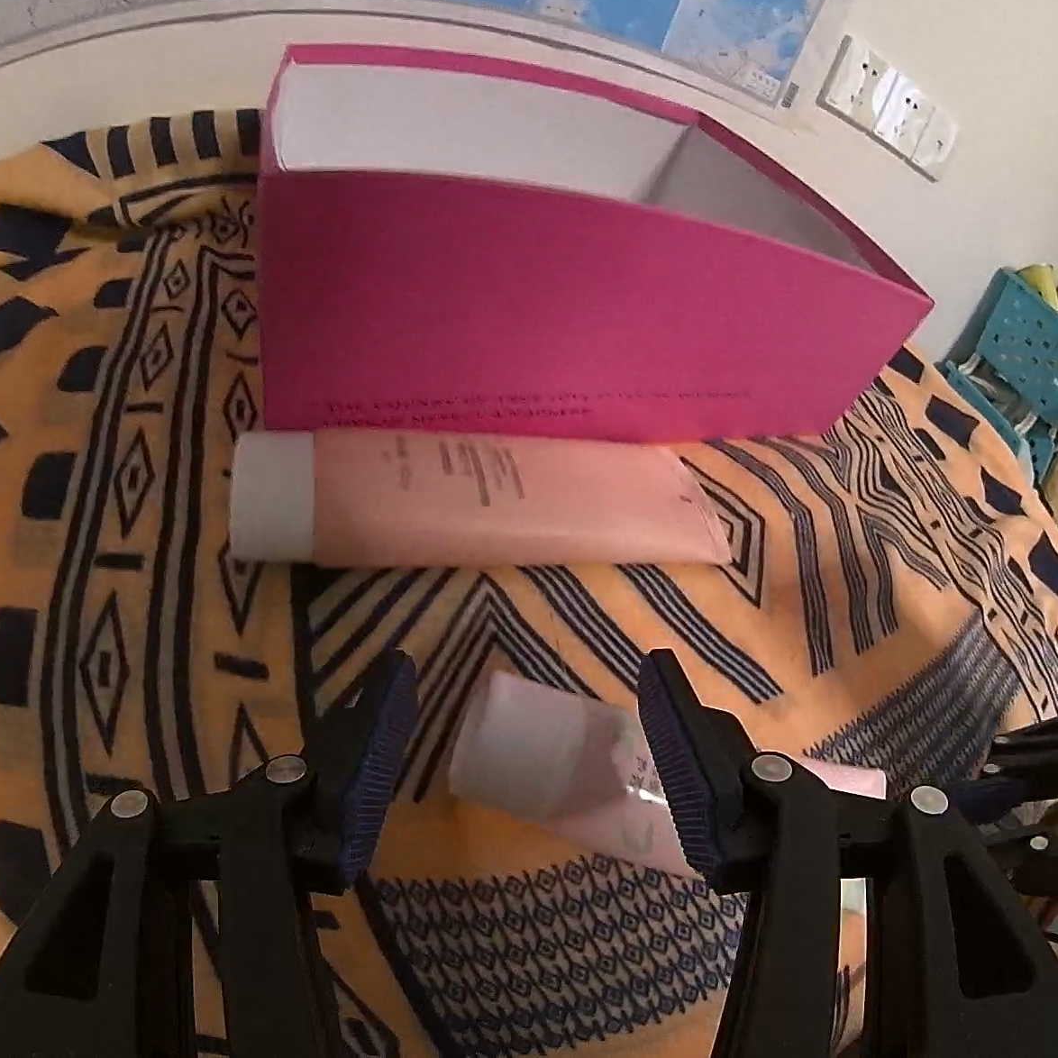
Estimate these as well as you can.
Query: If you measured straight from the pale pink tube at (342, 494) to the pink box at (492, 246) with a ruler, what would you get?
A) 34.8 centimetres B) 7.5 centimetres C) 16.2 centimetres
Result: B) 7.5 centimetres
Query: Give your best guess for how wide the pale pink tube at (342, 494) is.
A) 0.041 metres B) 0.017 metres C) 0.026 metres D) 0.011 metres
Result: A) 0.041 metres
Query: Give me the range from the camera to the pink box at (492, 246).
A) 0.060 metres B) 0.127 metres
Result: B) 0.127 metres
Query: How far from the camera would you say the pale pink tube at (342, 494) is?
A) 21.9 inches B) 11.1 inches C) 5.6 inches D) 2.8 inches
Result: C) 5.6 inches
